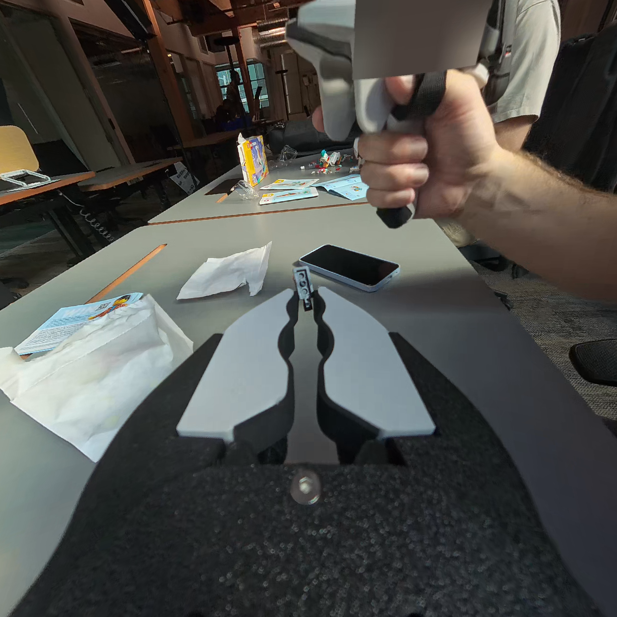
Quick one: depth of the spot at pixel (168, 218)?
about 0.77 m
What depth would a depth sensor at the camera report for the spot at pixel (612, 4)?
about 3.49 m
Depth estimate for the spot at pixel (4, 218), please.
about 1.37 m
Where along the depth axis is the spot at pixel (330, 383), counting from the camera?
about 0.08 m
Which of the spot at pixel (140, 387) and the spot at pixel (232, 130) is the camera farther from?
the spot at pixel (232, 130)
